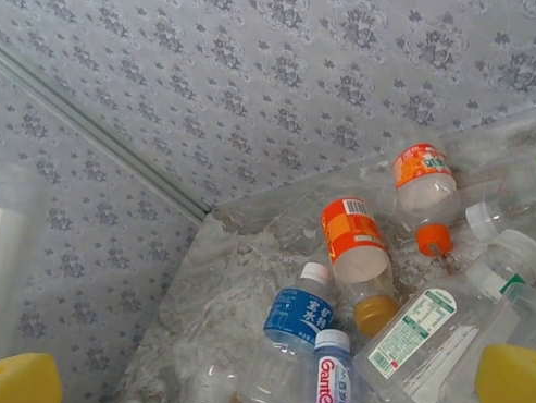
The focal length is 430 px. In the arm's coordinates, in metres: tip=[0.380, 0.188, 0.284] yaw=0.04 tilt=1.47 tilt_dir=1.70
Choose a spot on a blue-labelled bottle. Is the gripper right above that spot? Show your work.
Blue-labelled bottle: at (301, 308)
Spot straight below the gripper: below the picture
Gap right in the picture ≈ -0.129 m
Gap up in the picture ≈ 0.241 m
Picture right, in the arm's axes = (cos(yaw), sin(yaw)) = (cos(0.04), sin(0.04)) = (0.999, 0.040)
Picture up, in the arm's axes = (-sin(yaw), cos(yaw)) = (-0.040, 0.999)
Move = gap right × picture right + gap up × picture up = -0.129 × (0.999, 0.040) + 0.241 × (-0.040, 0.999) = (-0.139, 0.236) m
Goal = tip + move = (0.380, 0.188) + (-0.139, 0.236) = (0.241, 0.424) m
Length of the move = √((-0.139)² + 0.236²) = 0.274 m
Lined up (within 0.02 m)? 0.274 ≥ 0.02, so no
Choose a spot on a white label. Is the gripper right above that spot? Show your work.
White label: at (434, 306)
Spot straight below the gripper: below the picture
Gap right in the picture ≈ -0.008 m
Gap up in the picture ≈ 0.163 m
Picture right, in the arm's axes = (cos(yaw), sin(yaw)) = (cos(0.04), sin(0.04)) = (0.999, 0.040)
Picture up, in the arm's axes = (-sin(yaw), cos(yaw)) = (-0.040, 0.999)
Move = gap right × picture right + gap up × picture up = -0.008 × (0.999, 0.040) + 0.163 × (-0.040, 0.999) = (-0.015, 0.163) m
Goal = tip + move = (0.380, 0.188) + (-0.015, 0.163) = (0.365, 0.351) m
Length of the move = √((-0.015)² + 0.163²) = 0.164 m
Lined up (within 0.02 m)? 0.164 ≥ 0.02, so no
